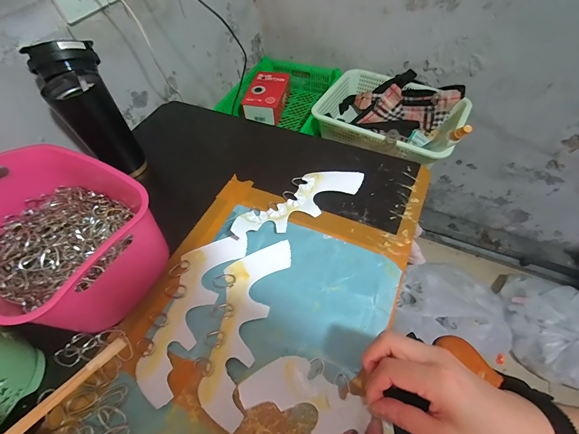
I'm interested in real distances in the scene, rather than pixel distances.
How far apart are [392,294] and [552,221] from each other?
1090 millimetres

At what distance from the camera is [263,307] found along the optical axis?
0.379 meters

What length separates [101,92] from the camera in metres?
0.441

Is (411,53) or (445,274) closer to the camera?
(411,53)

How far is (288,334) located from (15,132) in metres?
0.518

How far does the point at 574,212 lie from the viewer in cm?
101.4

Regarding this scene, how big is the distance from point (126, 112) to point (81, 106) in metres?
0.194

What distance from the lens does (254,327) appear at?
36.6 centimetres

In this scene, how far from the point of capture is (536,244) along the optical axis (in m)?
1.147

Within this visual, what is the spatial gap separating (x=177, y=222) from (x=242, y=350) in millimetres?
332

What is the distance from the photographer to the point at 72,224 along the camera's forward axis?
0.417m

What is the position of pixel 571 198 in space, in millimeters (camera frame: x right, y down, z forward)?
(955, -64, 978)

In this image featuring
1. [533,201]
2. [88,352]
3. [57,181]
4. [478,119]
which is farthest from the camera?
[533,201]

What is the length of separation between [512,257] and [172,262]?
1294 millimetres

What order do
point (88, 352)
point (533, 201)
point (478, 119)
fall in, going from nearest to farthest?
point (88, 352)
point (478, 119)
point (533, 201)

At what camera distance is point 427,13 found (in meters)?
0.735

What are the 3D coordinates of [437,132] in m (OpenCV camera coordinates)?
(0.434, -0.249, 0.849)

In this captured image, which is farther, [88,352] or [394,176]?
[394,176]

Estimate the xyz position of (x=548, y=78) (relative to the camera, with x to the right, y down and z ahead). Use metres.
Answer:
(0.698, -0.372, 0.778)

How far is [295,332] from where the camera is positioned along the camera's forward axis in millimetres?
361

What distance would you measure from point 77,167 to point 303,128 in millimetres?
582

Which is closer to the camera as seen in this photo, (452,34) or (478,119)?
(452,34)

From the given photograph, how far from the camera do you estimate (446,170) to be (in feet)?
3.565
